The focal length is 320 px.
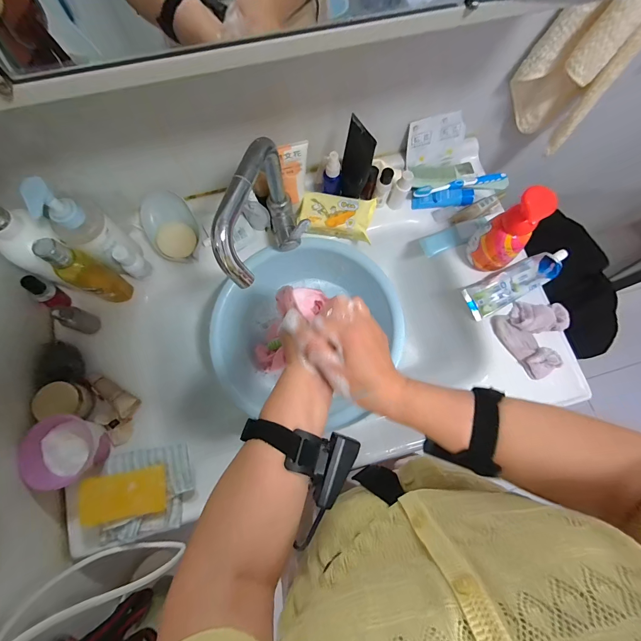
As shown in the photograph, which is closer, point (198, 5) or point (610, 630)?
point (610, 630)

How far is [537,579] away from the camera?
0.182 meters

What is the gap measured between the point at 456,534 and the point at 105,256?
1.793 feet

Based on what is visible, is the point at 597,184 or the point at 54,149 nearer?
the point at 54,149

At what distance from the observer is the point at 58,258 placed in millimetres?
406

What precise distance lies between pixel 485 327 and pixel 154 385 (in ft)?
1.826

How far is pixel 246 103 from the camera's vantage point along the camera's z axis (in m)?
0.522

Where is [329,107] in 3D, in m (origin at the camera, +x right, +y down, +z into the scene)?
(0.015, -0.337, 0.508)

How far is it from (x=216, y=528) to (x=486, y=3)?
0.488 meters

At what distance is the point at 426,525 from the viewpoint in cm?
26.9

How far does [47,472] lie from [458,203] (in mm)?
735

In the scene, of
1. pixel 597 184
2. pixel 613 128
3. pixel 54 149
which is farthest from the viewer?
pixel 597 184

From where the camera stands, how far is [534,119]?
0.566m

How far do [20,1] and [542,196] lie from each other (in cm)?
91.1

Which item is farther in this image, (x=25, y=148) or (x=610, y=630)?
(x=25, y=148)

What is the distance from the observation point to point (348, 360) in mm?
314

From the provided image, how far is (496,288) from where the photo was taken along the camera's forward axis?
0.532 meters

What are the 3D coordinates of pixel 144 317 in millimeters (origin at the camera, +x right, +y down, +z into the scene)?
(-292, -4, 536)

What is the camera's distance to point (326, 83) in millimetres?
487

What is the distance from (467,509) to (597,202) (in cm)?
180.5

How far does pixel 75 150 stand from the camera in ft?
1.735

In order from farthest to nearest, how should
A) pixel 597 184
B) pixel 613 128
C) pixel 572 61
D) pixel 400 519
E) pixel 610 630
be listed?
pixel 597 184 > pixel 613 128 > pixel 572 61 > pixel 400 519 > pixel 610 630

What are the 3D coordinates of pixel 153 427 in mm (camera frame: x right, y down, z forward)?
(-259, 166, 500)
